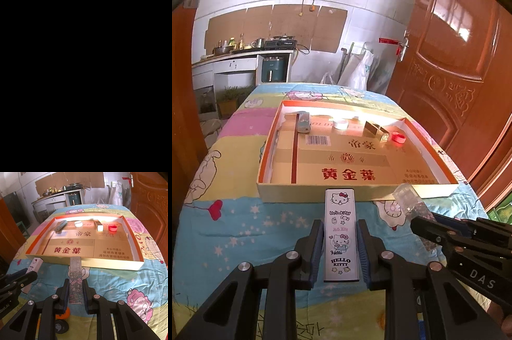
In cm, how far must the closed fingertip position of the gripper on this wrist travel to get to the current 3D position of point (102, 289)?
5.1

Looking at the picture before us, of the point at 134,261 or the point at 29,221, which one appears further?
the point at 29,221

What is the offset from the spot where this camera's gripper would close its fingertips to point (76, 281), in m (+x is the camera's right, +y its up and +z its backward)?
(0.000, 0.006, 0.015)

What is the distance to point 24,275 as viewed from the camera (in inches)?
4.05

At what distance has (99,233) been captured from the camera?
0.239m

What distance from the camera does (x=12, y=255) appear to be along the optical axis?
0.758ft

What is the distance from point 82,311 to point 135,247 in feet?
0.617

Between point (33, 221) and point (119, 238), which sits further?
point (33, 221)

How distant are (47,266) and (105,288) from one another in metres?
0.146

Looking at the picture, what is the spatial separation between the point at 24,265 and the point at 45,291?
124mm

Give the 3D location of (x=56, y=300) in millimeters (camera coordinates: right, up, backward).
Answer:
(-28, -46, -69)

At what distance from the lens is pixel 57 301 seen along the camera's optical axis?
7.1 centimetres

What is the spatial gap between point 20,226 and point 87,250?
103.97 inches

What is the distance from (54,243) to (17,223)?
1.551 metres

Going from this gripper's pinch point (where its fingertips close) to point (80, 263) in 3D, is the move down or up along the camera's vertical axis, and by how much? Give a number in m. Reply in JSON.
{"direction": "up", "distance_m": 0.031}

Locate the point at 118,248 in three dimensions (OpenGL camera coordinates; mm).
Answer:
(90, 19, -195)

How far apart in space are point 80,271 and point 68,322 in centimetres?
9.7

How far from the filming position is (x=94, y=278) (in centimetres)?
15.4

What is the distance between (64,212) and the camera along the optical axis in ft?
1.473

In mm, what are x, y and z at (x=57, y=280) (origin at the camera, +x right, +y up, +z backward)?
(-57, -53, -160)

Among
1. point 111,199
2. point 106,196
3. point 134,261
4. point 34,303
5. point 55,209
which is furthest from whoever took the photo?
point 55,209

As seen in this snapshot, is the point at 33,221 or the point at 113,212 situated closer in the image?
the point at 113,212

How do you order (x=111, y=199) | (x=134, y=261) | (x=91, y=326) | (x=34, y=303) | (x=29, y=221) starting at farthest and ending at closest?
(x=29, y=221)
(x=111, y=199)
(x=134, y=261)
(x=91, y=326)
(x=34, y=303)

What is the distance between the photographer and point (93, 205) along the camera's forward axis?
1.595 ft

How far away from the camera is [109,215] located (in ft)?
0.922

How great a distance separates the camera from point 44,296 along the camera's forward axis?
13.9cm

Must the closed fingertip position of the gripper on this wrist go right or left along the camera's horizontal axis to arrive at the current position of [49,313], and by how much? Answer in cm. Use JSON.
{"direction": "left", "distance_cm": 1.7}
